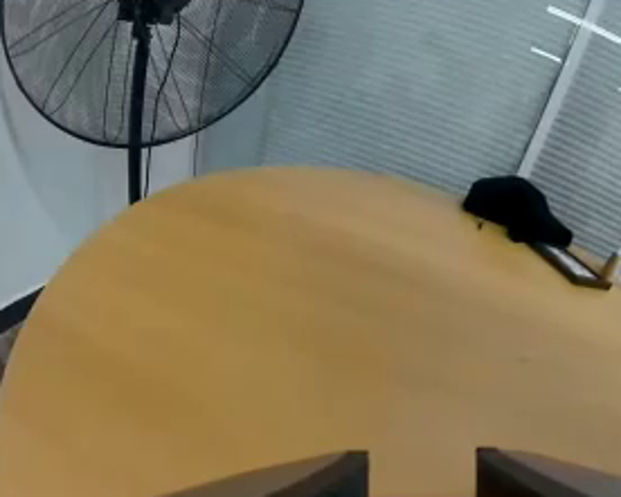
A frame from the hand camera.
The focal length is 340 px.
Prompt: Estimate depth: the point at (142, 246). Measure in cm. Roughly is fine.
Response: 32cm

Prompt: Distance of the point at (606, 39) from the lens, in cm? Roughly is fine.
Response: 57cm

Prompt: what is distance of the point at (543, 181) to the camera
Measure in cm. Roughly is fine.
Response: 76cm

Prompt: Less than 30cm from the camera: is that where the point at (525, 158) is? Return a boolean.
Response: false

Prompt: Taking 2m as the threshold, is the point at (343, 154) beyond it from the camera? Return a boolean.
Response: false

